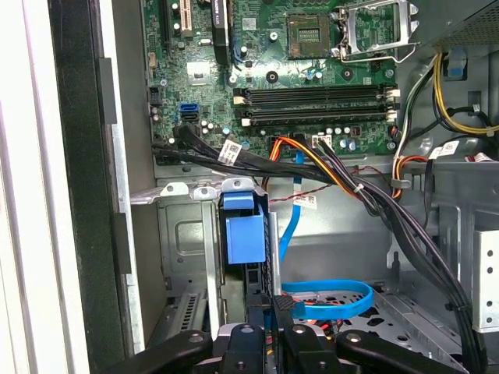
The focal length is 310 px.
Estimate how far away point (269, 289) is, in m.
0.187
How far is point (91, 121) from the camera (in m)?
0.146
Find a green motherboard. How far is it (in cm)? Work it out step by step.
Position in the image: (281, 40)
Edges: (147, 78), (394, 78)
Size in pixels = 394 - 147 = 247 px
Actual size ≈ 24.5 cm
Depth = focal length * actual size / size in pixels = 310 * 24.5 / 247 = 30.7 cm
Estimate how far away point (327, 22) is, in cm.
30.1
